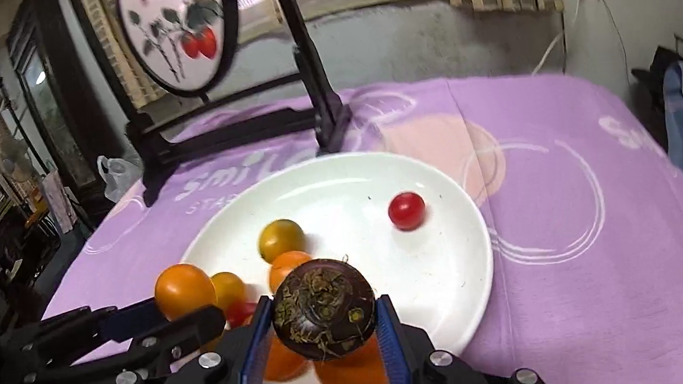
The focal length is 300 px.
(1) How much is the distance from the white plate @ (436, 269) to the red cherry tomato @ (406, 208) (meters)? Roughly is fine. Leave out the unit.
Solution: 0.05
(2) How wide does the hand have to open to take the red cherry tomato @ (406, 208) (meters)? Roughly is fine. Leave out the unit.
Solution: 0.03
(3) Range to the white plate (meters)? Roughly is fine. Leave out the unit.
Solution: 0.20
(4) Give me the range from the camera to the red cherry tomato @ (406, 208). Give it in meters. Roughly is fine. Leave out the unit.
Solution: 0.22
